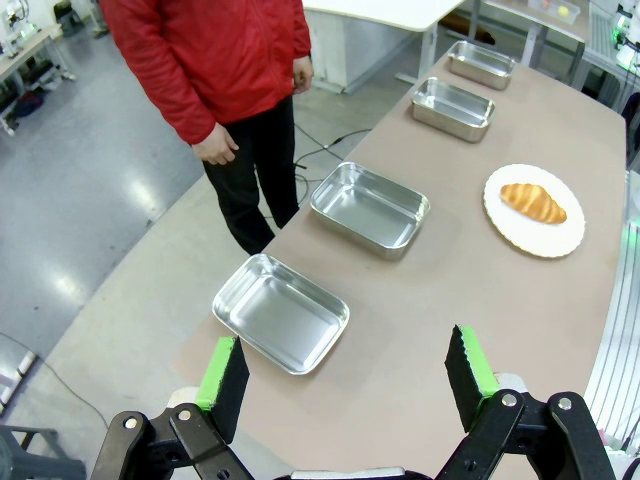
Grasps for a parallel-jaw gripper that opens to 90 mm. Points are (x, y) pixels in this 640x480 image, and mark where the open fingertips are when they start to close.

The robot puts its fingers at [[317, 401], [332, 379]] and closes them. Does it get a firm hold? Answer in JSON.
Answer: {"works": false, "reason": "misses"}

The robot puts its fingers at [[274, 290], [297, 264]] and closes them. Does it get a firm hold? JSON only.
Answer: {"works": true}

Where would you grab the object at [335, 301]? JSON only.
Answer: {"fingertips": [[259, 364], [274, 343]]}

